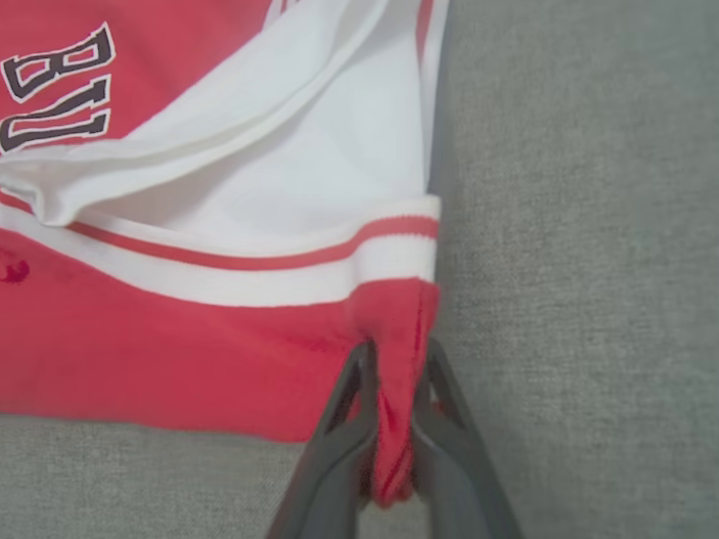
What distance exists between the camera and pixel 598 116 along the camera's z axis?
0.367ft

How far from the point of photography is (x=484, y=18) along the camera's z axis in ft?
0.443

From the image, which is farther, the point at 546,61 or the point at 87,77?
the point at 87,77

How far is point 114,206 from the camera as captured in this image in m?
0.145

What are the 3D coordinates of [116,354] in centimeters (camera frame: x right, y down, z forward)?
(-7.0, 2.5, 14.8)

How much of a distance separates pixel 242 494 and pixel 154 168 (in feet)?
0.289

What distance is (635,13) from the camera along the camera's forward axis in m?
0.117

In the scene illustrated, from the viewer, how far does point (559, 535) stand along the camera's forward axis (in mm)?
92

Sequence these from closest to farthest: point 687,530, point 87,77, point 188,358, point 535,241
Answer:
point 687,530, point 535,241, point 188,358, point 87,77

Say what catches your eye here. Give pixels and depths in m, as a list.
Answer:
- garment (43, 340): 0.161 m

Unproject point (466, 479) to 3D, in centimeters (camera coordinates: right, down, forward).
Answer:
(1.5, 2.9, 6.7)

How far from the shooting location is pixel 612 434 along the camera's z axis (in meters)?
0.092

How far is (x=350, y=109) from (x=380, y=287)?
55 mm

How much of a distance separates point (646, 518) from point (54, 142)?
212mm

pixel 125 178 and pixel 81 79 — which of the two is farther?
pixel 81 79

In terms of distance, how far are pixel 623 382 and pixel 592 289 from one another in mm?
19

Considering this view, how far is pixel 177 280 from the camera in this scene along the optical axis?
140mm

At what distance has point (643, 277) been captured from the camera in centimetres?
9.7
